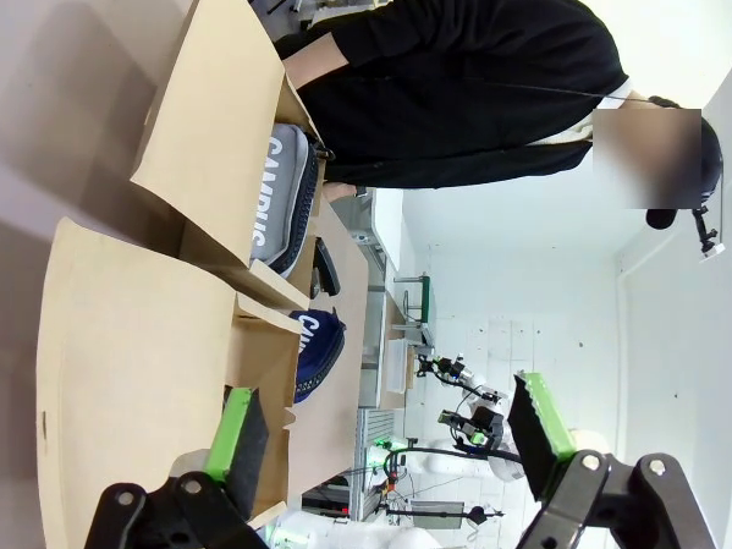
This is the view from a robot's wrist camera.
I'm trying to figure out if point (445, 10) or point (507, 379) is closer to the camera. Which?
point (445, 10)
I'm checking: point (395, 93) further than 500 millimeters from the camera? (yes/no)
yes
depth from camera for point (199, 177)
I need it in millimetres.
around 301 millimeters
